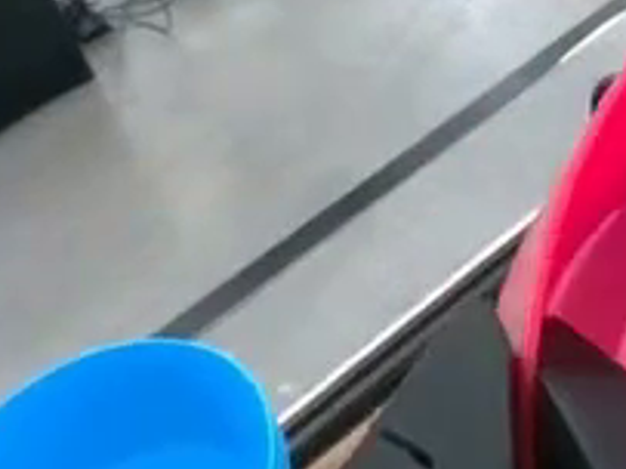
Need depth of the point at column 266, row 461 from the camera. (Unit: m)
0.31 m
Which is closest to the camera between the point at column 473, row 38 and the point at column 325, row 340?
the point at column 325, row 340
From the camera, how far is the point at column 161, row 269? (Unit: m)
2.12 m
Could you estimate how far the point at column 488, row 393 is from the camera? (Unit: m)
0.08 m
